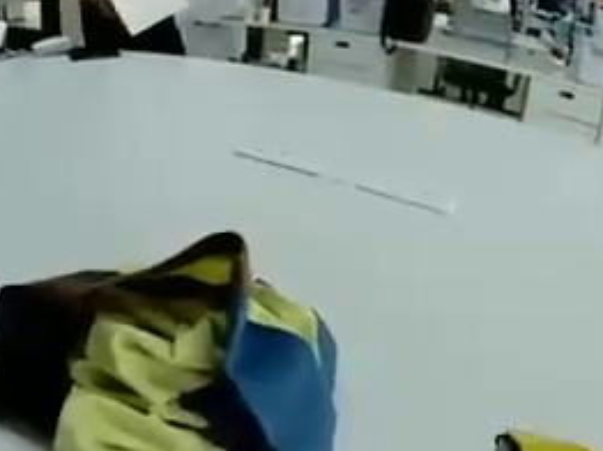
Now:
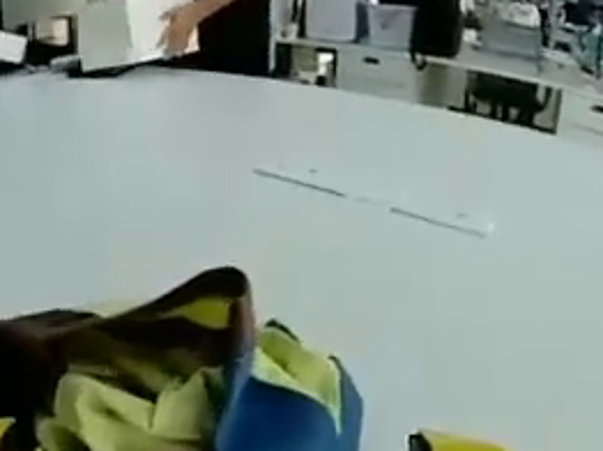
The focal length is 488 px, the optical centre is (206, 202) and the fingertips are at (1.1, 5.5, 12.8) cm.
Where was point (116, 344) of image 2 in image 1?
[133, 297]
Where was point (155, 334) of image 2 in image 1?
[164, 289]
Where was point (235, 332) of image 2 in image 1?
[235, 283]
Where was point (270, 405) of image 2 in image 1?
[264, 341]
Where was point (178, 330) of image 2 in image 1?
[182, 285]
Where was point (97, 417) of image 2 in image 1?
[130, 353]
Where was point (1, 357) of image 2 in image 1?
[39, 311]
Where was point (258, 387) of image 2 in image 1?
[254, 327]
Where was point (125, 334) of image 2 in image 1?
[139, 289]
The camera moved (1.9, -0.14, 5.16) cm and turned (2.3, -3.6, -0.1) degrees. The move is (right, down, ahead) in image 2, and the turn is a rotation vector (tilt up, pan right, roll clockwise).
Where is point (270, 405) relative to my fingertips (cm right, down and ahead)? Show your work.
Same point in image 1: (264, 341)
Lens distortion: too large to triangulate
Depth ≈ 17.7 cm
Right of the camera ≈ 2.5 cm
Down from the camera ≈ 7.9 cm
Offset = (right, down, depth) - fingertips = (2.5, 7.9, 17.7) - (1.1, 5.5, 12.8) = (1.4, 2.4, 4.9) cm
Between the fingers? no
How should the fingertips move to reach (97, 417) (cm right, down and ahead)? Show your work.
Same point in image 1: (130, 353)
Lens distortion: too large to triangulate
Depth ≈ 17.4 cm
Right of the camera ≈ -4.2 cm
Down from the camera ≈ 8.4 cm
Offset = (right, down, depth) - fingertips = (-4.2, 8.4, 17.4) - (1.1, 5.5, 12.8) = (-5.3, 2.9, 4.6) cm
Between the fingers? no
